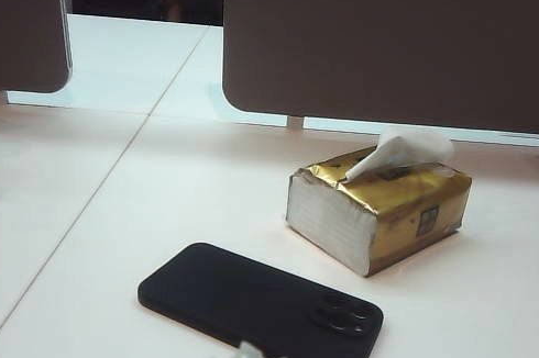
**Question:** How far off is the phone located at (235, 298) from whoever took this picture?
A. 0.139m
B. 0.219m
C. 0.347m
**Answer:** C

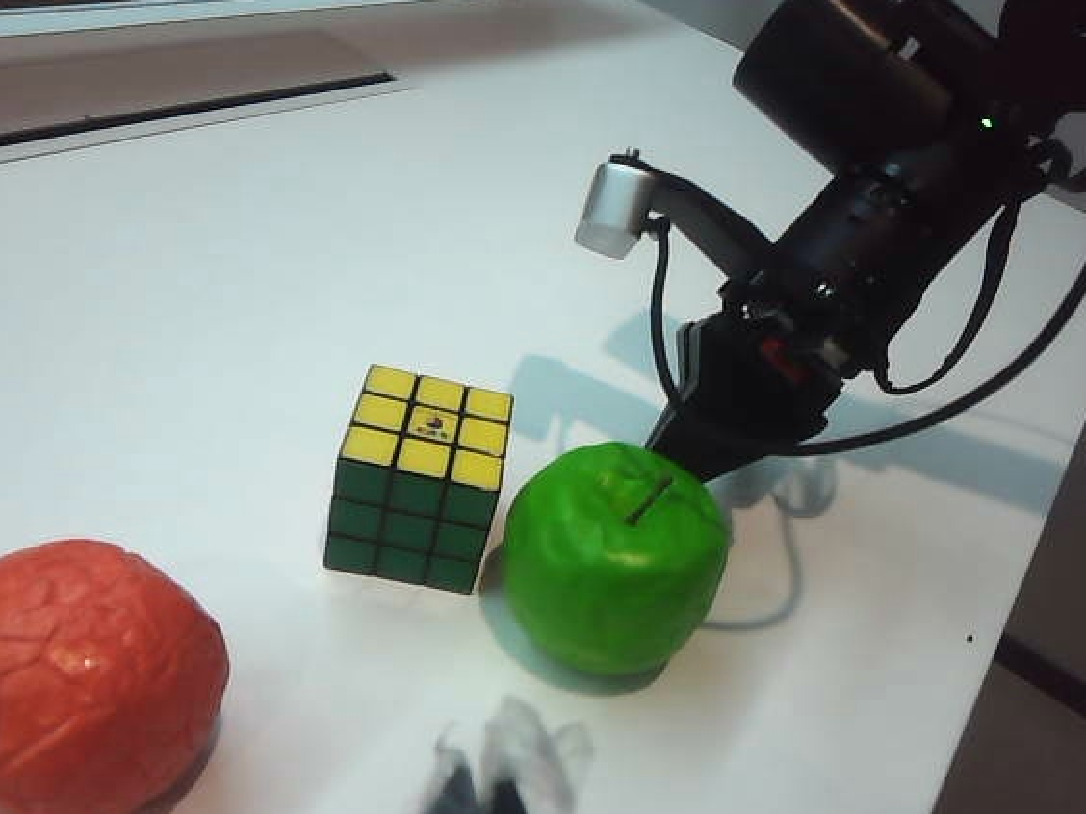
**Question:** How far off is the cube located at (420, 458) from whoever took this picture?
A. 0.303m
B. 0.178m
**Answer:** A

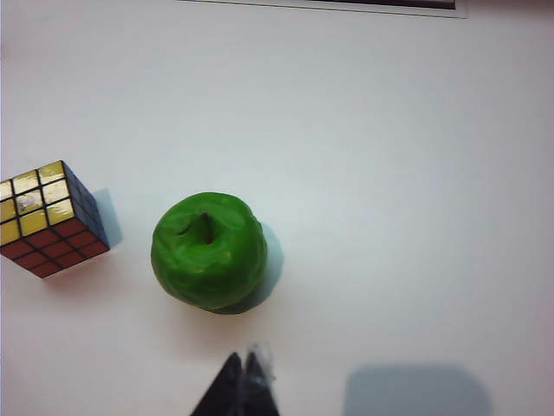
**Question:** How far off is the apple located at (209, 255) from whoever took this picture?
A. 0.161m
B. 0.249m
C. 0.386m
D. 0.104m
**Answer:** B

